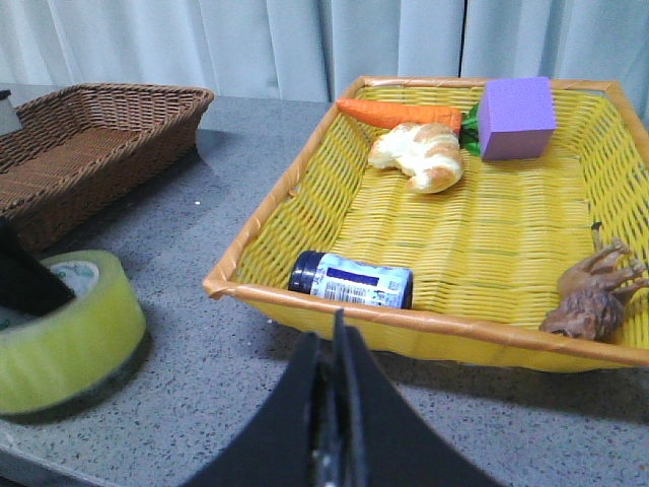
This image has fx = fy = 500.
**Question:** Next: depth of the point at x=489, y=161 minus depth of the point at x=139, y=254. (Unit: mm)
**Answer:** 74 millimetres

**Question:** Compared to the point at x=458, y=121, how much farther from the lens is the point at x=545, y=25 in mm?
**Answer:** 92 millimetres

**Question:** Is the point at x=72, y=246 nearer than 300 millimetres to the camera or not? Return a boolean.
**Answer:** false

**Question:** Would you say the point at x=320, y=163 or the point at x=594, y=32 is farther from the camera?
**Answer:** the point at x=594, y=32

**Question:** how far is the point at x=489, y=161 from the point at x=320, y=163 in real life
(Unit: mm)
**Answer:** 186 millimetres

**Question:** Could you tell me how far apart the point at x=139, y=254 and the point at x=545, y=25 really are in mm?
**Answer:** 555 millimetres

